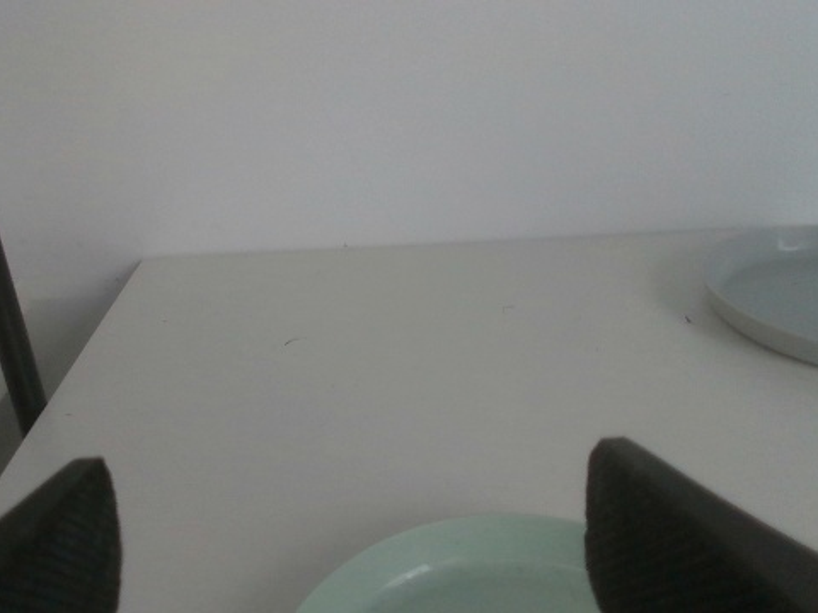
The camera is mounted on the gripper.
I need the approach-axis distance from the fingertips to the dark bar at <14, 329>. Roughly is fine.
approx. 30 centimeters

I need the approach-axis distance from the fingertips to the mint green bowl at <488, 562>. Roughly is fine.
approx. 16 centimeters

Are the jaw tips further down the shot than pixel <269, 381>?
yes

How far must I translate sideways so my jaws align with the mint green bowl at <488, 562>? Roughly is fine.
6 centimeters to the right

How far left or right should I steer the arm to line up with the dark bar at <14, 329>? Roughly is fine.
18 centimeters to the left

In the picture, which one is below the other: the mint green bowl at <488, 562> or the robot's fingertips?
the mint green bowl at <488, 562>

